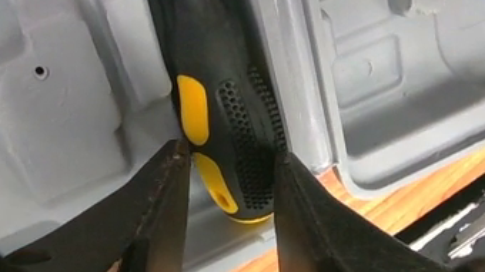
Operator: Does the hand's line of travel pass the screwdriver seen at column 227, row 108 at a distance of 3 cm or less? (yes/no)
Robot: Yes.
